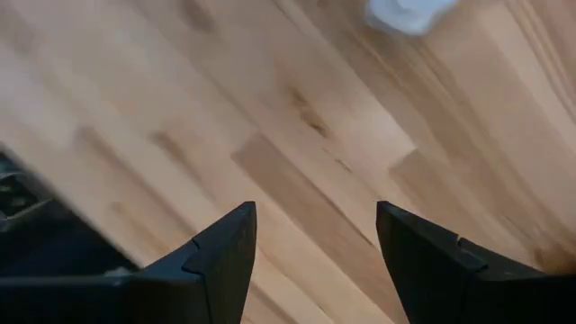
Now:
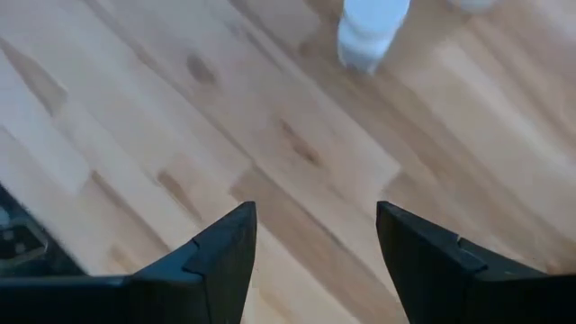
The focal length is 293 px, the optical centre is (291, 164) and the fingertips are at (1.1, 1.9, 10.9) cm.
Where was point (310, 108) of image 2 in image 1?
[322, 74]
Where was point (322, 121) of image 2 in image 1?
[335, 90]
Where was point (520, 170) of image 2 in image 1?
[537, 158]
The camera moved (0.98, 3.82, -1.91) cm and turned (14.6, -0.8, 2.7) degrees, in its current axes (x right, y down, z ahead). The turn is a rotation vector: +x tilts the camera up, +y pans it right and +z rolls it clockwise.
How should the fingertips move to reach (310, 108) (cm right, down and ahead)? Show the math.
Same point in image 1: (322, 74)
Lens distortion: small
Corrected for the turn = (322, 74) rotated by (-14.6, 0.8, -2.7) degrees = (322, 150)
Shift in y = 150 - 108 = 42 px
Pixels from centre = 150 - 164 = -14 px
Depth = (focal length × move down - pixels from centre × move ahead) / shift = (293 × 3.82 - (-14) × (-1.91)) / 42 = (1119.26 - 26.74) / 42 = 1092.52 / 42 = 26.0 cm
Right of the camera = (x - centre x) × depth / focal length = (310 - 291) × 26.0 / 293 = 1.7 cm
Down from the camera = (y - centre y) × depth / focal length = (108 - 164) × 26.0 / 293 = -5.0 cm
From the fingertips = (right, down, depth) - fingertips = (1.7, -5.0, 26.0) - (1.1, 1.9, 10.9) = (0.6, -6.9, 15.1) cm
If I closed now, would that point be between the fingertips? no
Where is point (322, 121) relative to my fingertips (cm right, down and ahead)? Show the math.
Same point in image 1: (335, 90)
Lens distortion: small
Corrected for the turn = (335, 90) rotated by (-14.6, 0.8, -2.7) degrees = (336, 164)
Shift in y = 164 - 121 = 43 px
Pixels from centre = 164 - 164 = 0 px
Depth = (focal length × move down - pixels from centre × move ahead) / shift = (293 × 3.82 - 0 × (-1.91)) / 43 = (1119.26 - 0) / 43 = 1119.26 / 43 = 26.0 cm
Right of the camera = (x - centre x) × depth / focal length = (322 - 291) × 26.0 / 293 = 2.8 cm
Down from the camera = (y - centre y) × depth / focal length = (121 - 164) × 26.0 / 293 = -3.8 cm
From the fingertips = (right, down, depth) - fingertips = (2.8, -3.8, 26.0) - (1.1, 1.9, 10.9) = (1.7, -5.7, 15.1) cm
If I closed now, would that point be between the fingertips? no
